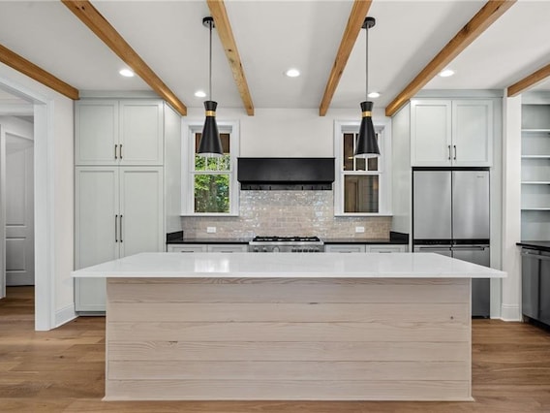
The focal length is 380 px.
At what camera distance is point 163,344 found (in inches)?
98.0

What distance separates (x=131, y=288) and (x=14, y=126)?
492 centimetres

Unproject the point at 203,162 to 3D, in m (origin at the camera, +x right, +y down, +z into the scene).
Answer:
(-0.97, -0.60, 5.26)

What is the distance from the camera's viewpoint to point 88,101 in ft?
14.7

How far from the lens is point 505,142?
425cm

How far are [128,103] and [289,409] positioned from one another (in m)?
3.69

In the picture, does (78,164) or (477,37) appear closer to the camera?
(477,37)

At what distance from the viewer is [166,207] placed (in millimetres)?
4487

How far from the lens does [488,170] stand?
4336mm

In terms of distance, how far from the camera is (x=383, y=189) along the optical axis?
5.11 m

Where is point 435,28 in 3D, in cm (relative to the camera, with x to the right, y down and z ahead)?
(120, -133, 283)

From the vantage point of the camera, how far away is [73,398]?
255 centimetres

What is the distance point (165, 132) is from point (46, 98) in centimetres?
120

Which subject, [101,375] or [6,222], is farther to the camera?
[6,222]

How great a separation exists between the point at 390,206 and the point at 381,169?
0.52 meters

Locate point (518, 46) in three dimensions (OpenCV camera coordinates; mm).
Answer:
(2035, -1338, 3130)

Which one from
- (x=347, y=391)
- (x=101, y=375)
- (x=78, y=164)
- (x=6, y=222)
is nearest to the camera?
(x=347, y=391)

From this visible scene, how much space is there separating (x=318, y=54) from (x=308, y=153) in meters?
1.86

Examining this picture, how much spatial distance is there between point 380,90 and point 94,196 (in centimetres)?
349

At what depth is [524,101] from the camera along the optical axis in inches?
168

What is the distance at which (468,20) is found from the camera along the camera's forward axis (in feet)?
8.83

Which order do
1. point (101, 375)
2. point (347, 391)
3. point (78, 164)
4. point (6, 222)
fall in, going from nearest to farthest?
1. point (347, 391)
2. point (101, 375)
3. point (78, 164)
4. point (6, 222)

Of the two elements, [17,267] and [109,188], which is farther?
[17,267]
